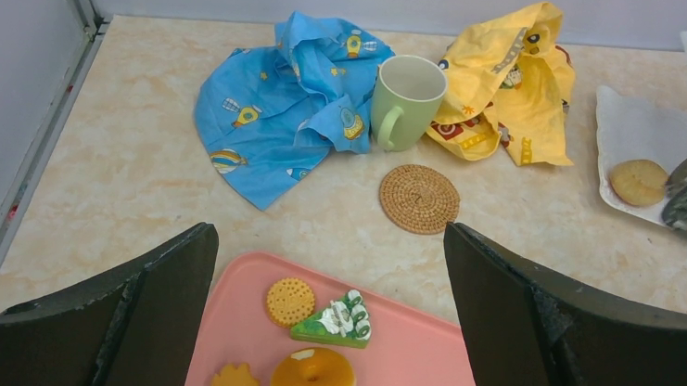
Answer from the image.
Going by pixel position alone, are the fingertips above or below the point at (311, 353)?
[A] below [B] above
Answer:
B
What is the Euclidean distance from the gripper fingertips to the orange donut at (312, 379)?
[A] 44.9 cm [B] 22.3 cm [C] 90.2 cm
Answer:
B
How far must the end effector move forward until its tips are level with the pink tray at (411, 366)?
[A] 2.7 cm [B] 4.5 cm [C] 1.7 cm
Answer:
A
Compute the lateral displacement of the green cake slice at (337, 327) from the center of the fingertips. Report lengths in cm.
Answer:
Right by 0.8 cm
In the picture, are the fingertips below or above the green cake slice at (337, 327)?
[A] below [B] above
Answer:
B
